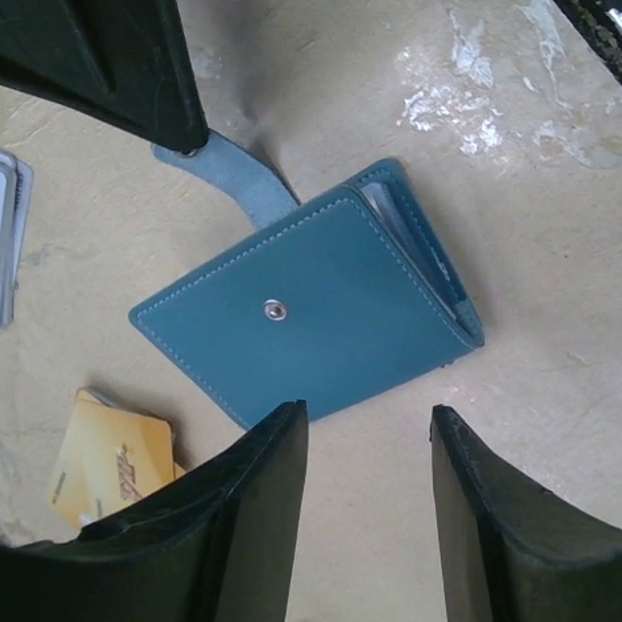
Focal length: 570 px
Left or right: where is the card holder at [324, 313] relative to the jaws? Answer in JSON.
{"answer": "left"}
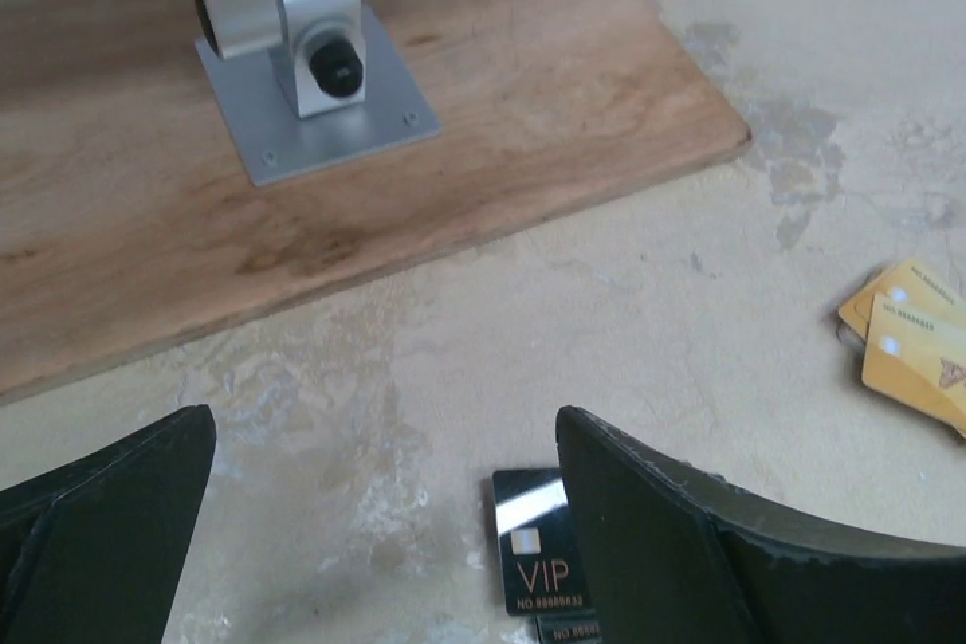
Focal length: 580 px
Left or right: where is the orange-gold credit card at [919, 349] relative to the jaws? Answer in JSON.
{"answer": "right"}
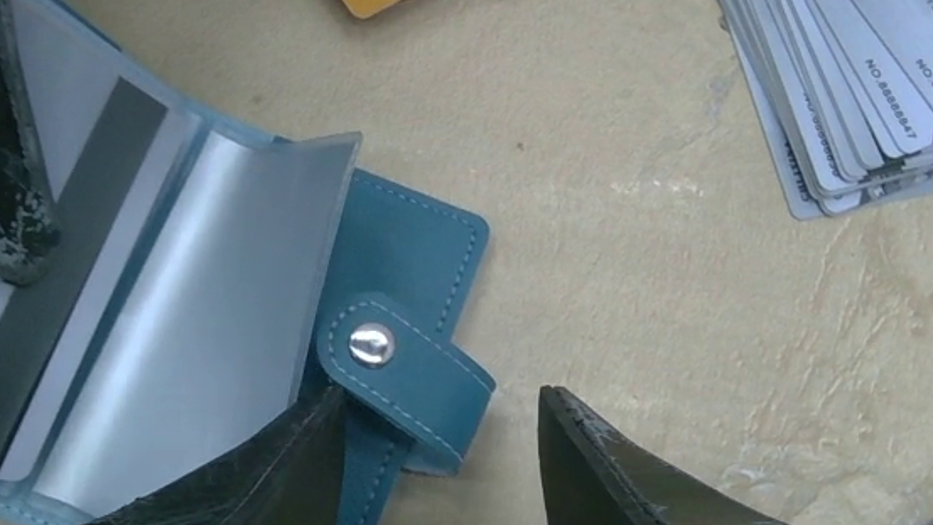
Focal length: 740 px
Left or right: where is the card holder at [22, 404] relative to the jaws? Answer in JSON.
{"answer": "left"}
